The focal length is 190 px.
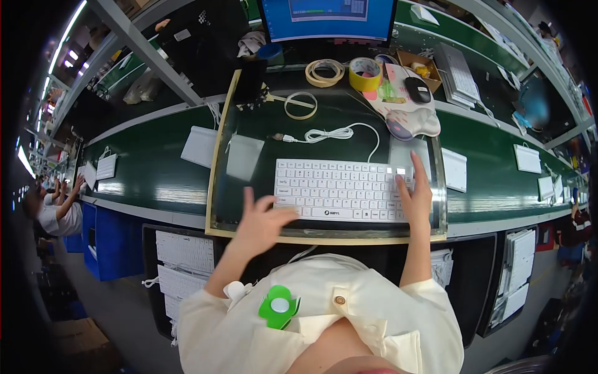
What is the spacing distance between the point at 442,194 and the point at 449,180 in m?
0.157

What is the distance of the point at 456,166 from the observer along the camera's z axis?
49.1cm

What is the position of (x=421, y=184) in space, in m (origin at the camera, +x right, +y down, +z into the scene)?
(0.214, -0.009, 0.322)

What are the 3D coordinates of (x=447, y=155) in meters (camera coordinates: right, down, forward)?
(0.438, -0.109, 0.488)

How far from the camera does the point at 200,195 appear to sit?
1.759ft

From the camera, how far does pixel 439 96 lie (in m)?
0.551

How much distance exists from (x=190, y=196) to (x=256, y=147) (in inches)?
10.73

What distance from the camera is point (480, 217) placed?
46.2 centimetres

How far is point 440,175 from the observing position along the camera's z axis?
0.403m

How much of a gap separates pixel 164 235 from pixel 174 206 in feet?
0.461

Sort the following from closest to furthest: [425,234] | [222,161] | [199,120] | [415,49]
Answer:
[425,234]
[222,161]
[415,49]
[199,120]

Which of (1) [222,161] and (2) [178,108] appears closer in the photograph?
(1) [222,161]

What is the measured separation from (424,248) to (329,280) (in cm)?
20.9

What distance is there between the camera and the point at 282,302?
0.225 m

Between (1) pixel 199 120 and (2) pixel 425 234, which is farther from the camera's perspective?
(1) pixel 199 120

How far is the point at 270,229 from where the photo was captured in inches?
13.50

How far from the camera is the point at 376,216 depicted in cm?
38.3

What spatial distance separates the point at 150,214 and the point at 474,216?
3.789ft

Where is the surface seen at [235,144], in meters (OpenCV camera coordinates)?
(-0.206, -0.127, 0.498)

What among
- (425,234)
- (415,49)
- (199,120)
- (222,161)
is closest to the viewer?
(425,234)

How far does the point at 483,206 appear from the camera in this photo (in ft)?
1.527

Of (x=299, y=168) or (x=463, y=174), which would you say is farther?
(x=463, y=174)

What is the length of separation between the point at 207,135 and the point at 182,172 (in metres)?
1.141
